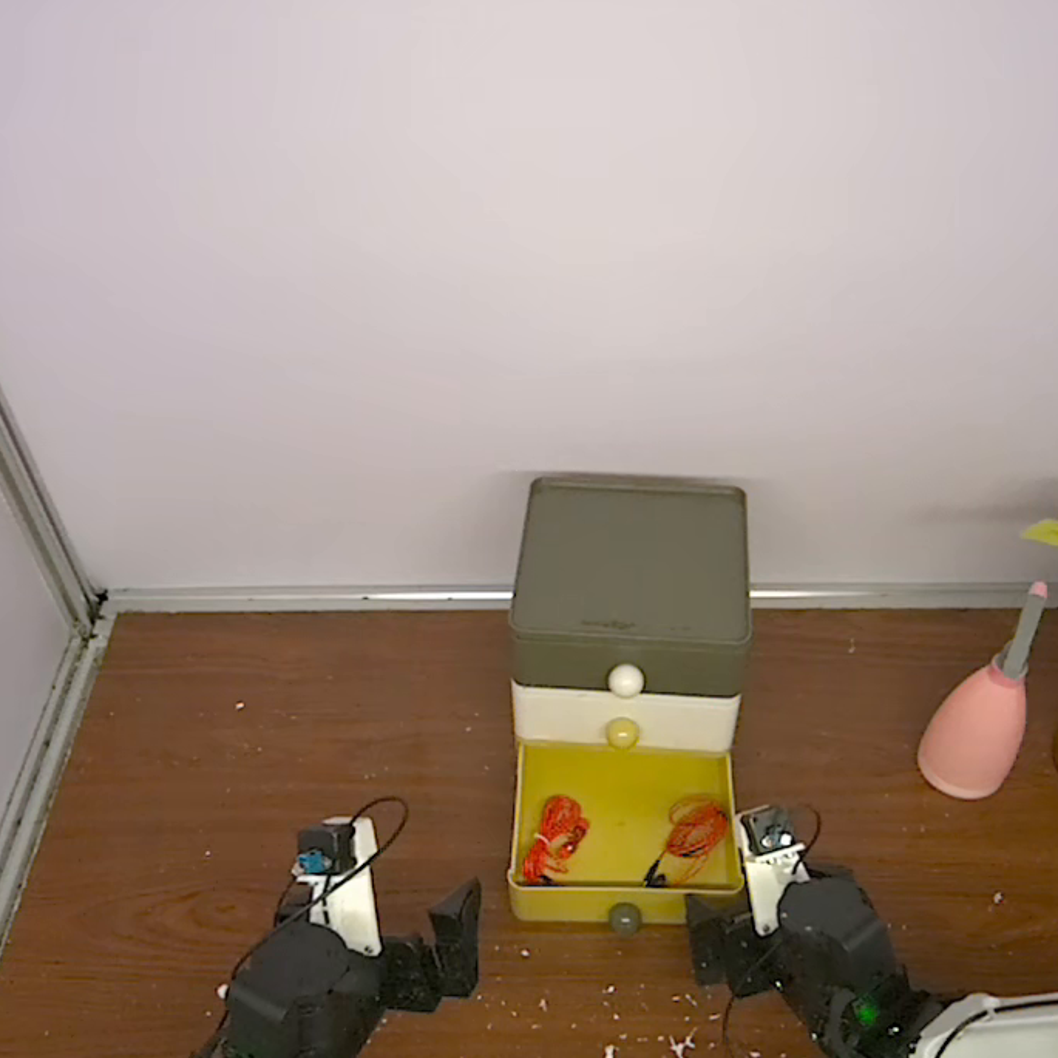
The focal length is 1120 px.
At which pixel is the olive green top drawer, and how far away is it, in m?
(626, 658), 0.936 m
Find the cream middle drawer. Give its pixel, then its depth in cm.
(538, 712), 99.0 cm
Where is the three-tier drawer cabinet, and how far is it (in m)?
(630, 596), 0.946 m
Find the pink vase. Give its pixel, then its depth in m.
(973, 740), 1.024 m
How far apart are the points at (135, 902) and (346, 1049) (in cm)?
38.9
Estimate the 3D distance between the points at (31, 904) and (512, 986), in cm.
44.4
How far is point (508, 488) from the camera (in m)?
1.04
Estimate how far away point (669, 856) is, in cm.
101.2
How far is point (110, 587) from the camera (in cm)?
128.9
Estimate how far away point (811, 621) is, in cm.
122.8
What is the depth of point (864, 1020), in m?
0.72
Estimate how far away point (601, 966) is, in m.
0.96
